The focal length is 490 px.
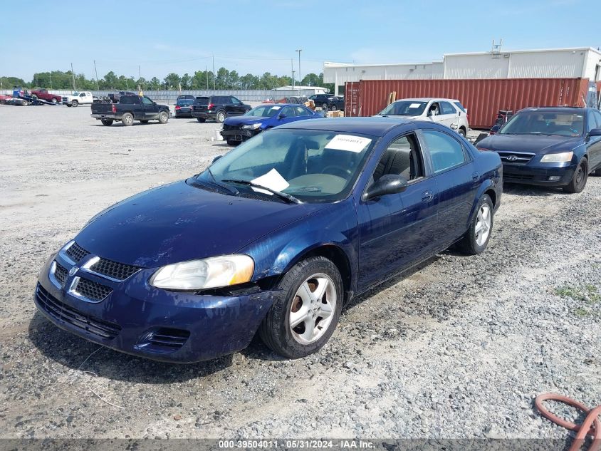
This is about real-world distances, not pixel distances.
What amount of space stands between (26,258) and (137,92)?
2862 inches

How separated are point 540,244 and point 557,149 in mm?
3430

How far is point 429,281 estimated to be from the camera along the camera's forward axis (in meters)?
4.90

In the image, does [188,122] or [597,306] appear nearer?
[597,306]

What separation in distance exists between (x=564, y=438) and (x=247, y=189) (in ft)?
8.76

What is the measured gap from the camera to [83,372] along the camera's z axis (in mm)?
3196

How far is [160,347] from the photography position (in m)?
2.88

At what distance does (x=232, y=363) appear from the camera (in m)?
3.34

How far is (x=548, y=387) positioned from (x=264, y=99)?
6447 centimetres

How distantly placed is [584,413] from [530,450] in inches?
20.8

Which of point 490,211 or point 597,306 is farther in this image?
point 490,211

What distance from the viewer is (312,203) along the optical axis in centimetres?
358

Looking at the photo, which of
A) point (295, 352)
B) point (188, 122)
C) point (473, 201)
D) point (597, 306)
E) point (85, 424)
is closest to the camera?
point (85, 424)

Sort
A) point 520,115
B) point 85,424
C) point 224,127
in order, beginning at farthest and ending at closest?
point 224,127 > point 520,115 > point 85,424

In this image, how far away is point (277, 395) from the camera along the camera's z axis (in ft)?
9.88

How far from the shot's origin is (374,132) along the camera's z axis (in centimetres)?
419

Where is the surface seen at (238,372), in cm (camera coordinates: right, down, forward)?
(-41, 98, 323)

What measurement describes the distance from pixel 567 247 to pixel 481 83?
18208 millimetres

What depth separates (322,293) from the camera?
3.42 m

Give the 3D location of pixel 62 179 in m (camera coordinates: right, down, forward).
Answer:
(-5.10, -0.99, 10.43)

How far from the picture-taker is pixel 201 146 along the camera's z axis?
16.8 metres

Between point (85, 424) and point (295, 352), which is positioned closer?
point (85, 424)

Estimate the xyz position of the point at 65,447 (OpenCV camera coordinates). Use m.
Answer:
(-1.23, 1.16, 2.55)
